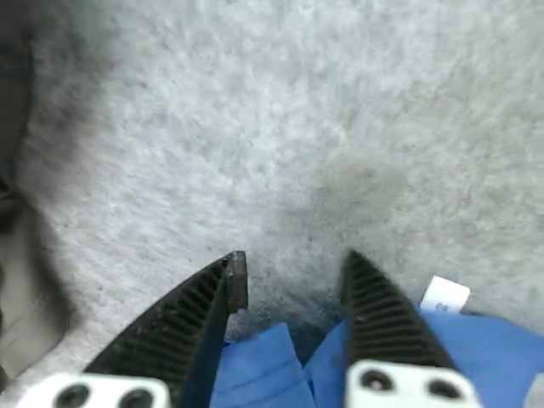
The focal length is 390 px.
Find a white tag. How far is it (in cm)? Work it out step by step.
Pixel: (444, 295)
Opposite edges: (425, 290), (464, 305)
Size in the image = sqrt((464 - 425)**2 + (305 - 290)**2) = 42 px
Actual size ~ 1.7 cm
Depth = focal length * actual size / size in the image = 390 * 1.7 / 42 = 15.8 cm
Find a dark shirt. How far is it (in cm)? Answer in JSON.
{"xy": [13, 280], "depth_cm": 15.1}
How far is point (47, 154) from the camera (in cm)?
12.9
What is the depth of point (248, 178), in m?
0.131
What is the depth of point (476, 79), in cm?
11.6
